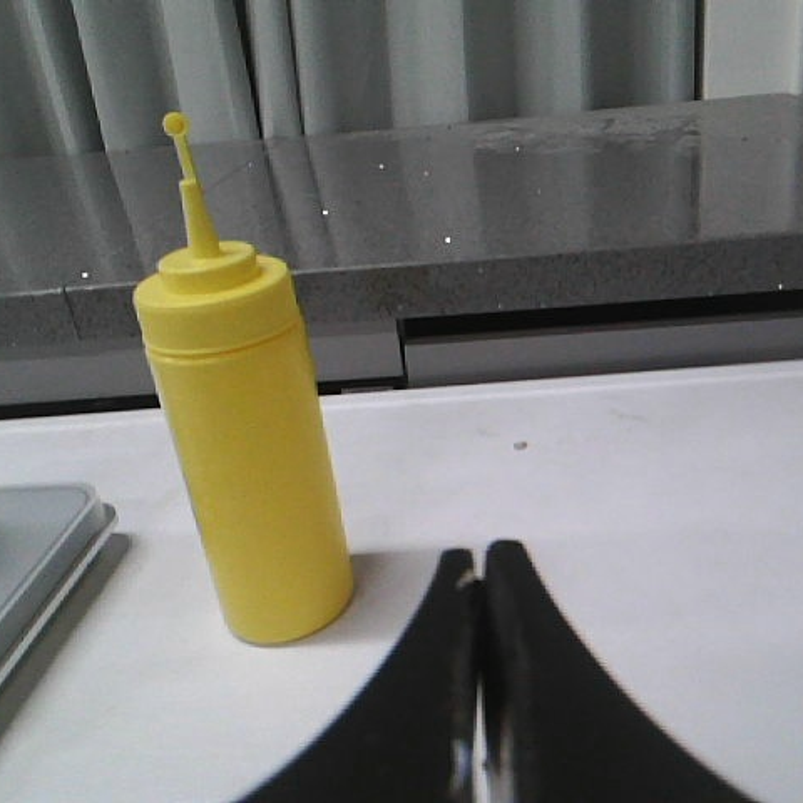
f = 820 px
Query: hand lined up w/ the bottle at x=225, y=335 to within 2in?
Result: no
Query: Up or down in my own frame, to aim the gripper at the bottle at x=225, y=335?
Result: It's down.
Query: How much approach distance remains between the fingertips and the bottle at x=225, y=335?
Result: 19.7cm from the fingertips.
